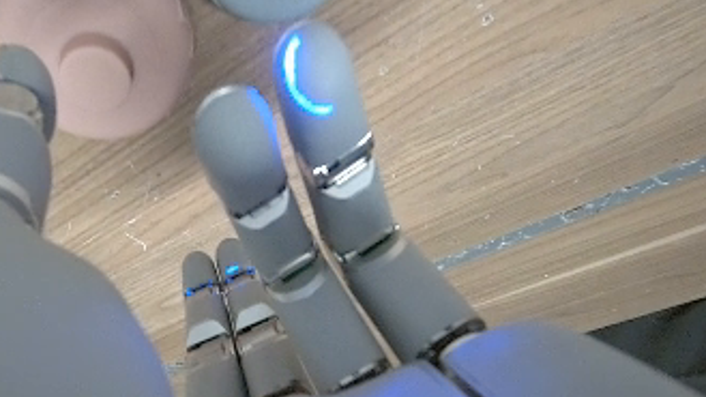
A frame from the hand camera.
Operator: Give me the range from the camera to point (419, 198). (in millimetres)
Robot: 326 millimetres
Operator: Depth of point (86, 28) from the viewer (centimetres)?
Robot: 16 centimetres
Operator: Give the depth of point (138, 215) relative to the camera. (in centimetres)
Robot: 26 centimetres
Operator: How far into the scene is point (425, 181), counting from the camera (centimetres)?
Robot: 31 centimetres
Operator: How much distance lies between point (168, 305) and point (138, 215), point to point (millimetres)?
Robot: 104 millimetres
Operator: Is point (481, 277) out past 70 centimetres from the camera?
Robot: no
